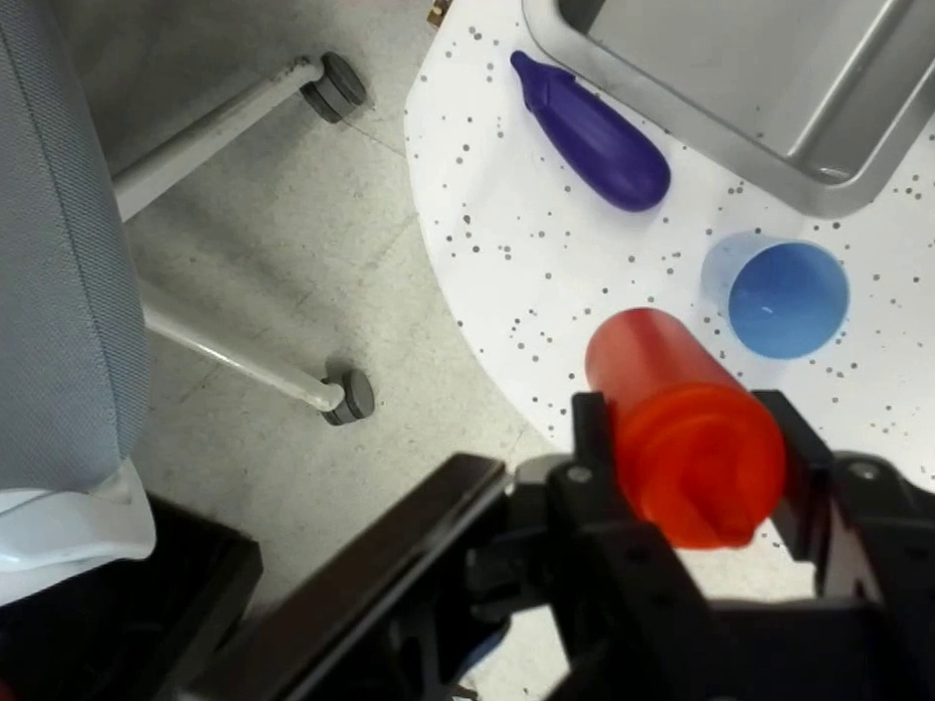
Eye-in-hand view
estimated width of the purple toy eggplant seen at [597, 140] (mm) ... 28
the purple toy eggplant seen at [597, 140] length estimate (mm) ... 88
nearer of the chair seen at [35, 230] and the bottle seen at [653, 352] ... bottle
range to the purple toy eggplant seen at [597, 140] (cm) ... 30.4
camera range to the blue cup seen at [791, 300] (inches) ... 11.1
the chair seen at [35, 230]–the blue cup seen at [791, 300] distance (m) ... 0.436
